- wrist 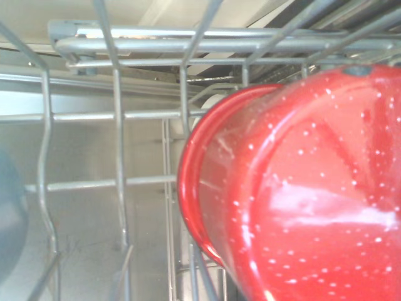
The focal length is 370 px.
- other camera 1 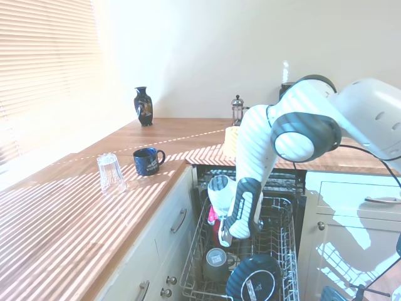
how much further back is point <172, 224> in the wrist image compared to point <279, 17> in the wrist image 145 mm
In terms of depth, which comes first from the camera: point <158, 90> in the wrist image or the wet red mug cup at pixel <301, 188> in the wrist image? the wet red mug cup at pixel <301, 188> in the wrist image
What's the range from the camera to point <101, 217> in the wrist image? 440 mm
